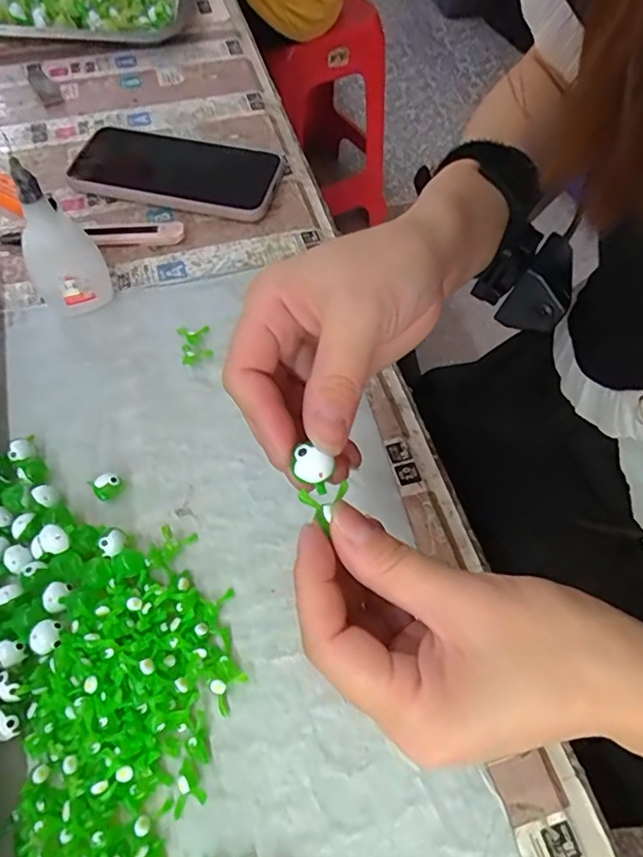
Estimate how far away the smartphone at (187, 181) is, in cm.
43.7
